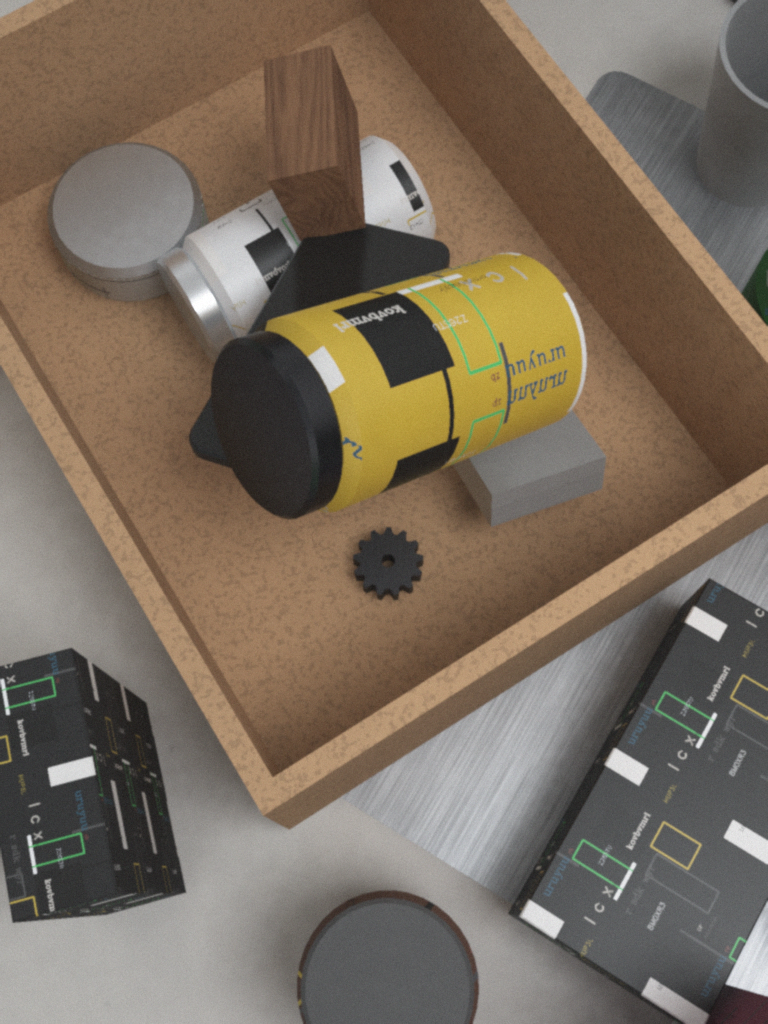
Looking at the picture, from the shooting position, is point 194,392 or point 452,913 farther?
point 194,392

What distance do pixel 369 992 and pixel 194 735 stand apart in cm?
17.6

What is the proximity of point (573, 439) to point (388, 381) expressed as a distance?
0.549ft

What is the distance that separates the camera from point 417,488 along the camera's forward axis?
25.41 inches

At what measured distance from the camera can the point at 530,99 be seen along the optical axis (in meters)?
0.606

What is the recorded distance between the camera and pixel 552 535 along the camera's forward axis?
637 millimetres

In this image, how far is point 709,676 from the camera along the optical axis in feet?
1.823

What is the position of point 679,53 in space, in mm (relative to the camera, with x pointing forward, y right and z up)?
(730, 178, 277)

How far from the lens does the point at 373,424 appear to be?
0.458m

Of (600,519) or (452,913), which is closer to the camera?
(452,913)

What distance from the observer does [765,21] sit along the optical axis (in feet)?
2.097

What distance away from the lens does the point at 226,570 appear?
0.633 metres

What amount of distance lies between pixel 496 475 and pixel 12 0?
0.443m

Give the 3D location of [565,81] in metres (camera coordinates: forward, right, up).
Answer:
(0.583, 0.087, 0.208)

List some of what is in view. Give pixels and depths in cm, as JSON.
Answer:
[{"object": "block", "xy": [313, 143], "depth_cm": 56.4}, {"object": "box", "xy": [80, 793], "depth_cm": 45.7}]

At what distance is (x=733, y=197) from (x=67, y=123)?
0.377m

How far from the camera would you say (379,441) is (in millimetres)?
462

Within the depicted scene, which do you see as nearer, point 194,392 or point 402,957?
point 402,957
